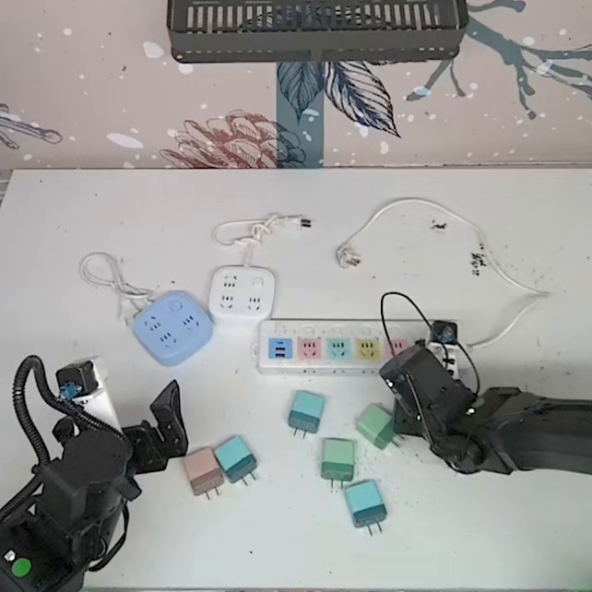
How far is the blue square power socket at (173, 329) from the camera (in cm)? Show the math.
Endpoints: (148, 354), (198, 304)
Actual span ≈ 10.4 cm
Span in pixels = sqrt((198 - 148)^2 + (354 - 304)^2) = 71 px
Focal length ≈ 670 px
Distance = focal length * actual span / span in pixels = 670 * 10.4 / 71 = 98.1 cm
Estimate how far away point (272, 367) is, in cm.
95.9
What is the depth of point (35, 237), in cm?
115.0
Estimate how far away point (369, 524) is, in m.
0.826
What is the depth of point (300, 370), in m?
0.956
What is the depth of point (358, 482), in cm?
86.4
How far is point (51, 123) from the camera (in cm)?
120.3
